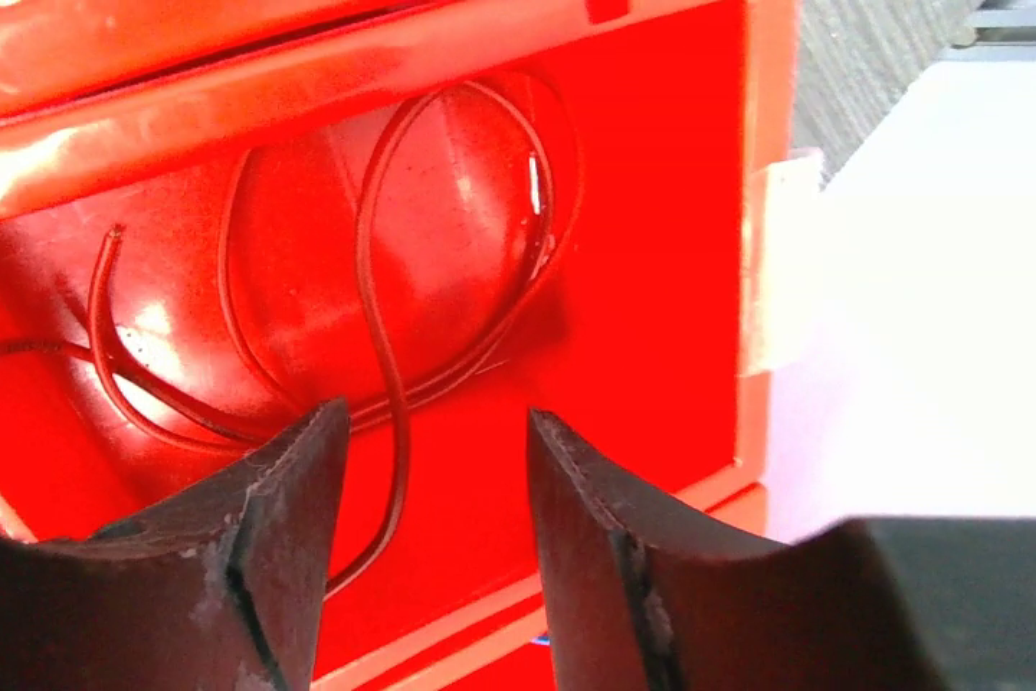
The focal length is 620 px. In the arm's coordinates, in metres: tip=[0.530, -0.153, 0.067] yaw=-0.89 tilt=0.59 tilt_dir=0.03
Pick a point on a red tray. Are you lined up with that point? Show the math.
Red tray: pixel (177, 121)
Spot straight below the gripper: (381, 347)
Error right in the image ≈ -0.047 m
Error up in the image ≈ 0.070 m
Image right, in the arm's axes = (cos(yaw), sin(yaw)) = (cos(-0.89), sin(-0.89)) = (0.629, -0.777)
Image up, in the arm's axes = (-sin(yaw), cos(yaw)) = (0.777, 0.629)
Move = error right × image right + error up × image up = -0.047 × (0.629, -0.777) + 0.070 × (0.777, 0.629) = (0.025, 0.081) m
Target = tip + move = (0.530, -0.153) + (0.025, 0.081) = (0.555, -0.072) m
Length of the move = √(0.025² + 0.081²) = 0.085 m
Lined up (within 0.02 m)? 0.085 ≥ 0.02, so no
